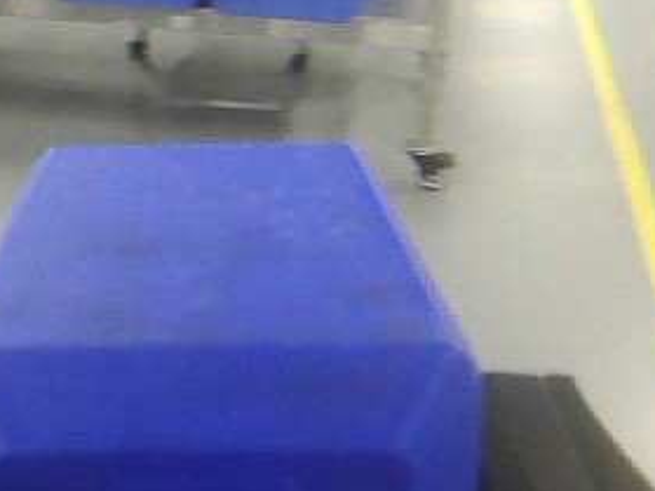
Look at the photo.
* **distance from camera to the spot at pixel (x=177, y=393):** 8.7 centimetres.
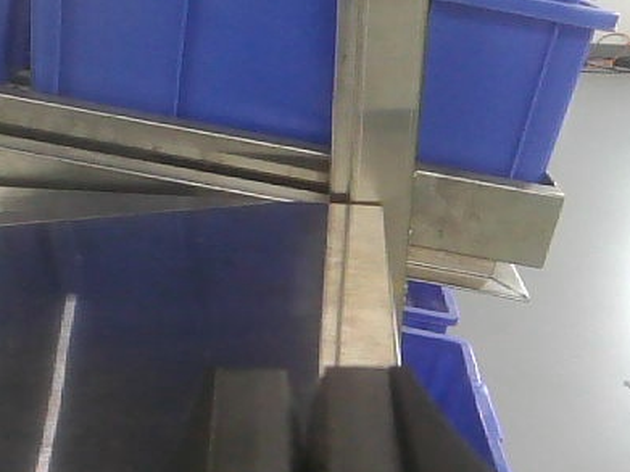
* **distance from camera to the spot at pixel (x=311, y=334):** 43.2 centimetres.
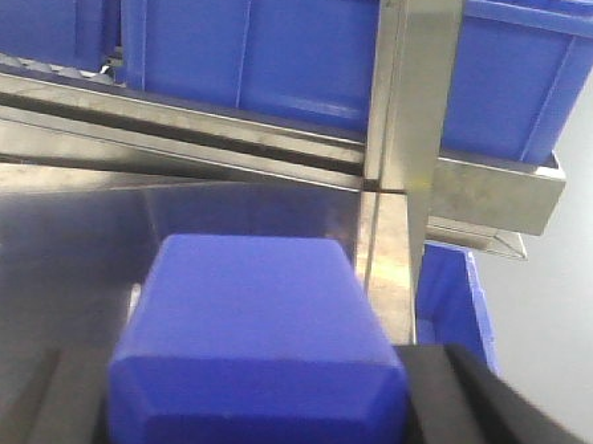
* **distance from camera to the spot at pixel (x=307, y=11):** 61.8 centimetres.
